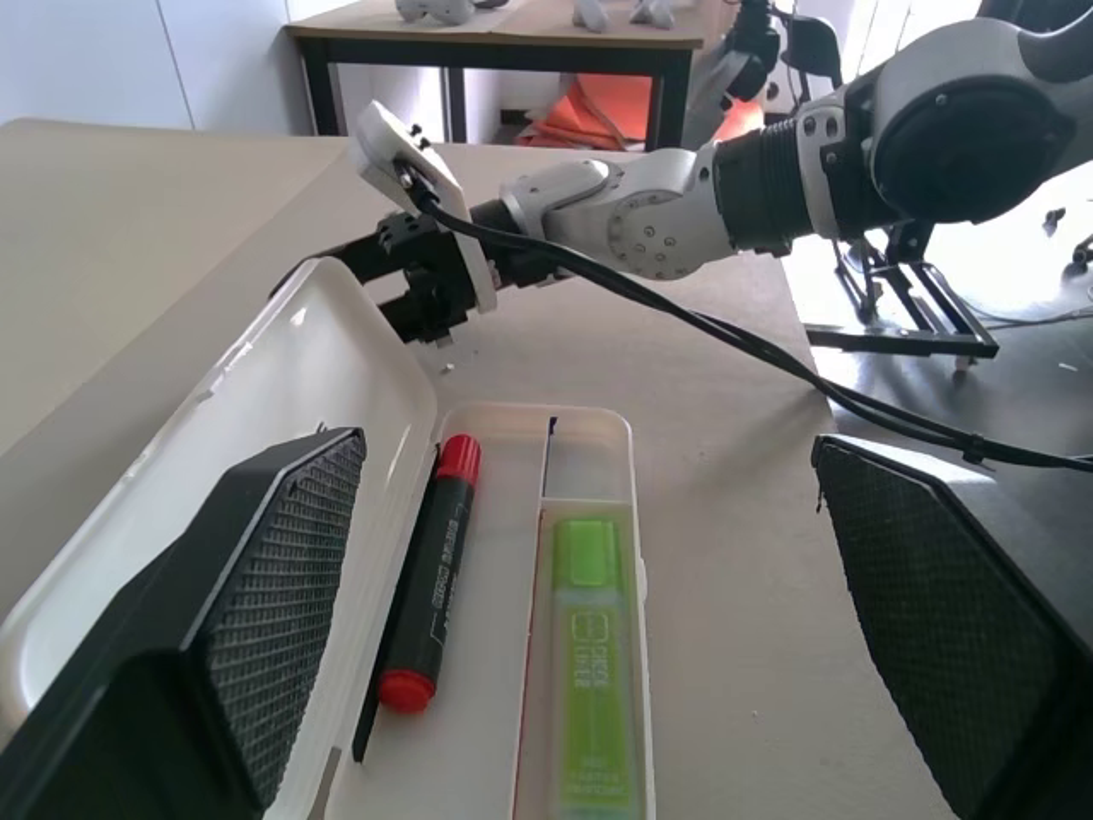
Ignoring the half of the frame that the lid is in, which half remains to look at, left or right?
Right.
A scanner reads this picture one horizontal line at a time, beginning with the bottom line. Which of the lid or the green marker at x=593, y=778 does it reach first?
The green marker.
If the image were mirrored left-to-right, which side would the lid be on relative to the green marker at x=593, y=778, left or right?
Right.
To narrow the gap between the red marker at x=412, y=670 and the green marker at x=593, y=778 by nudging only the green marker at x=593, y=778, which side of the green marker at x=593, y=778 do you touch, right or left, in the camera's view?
Right.
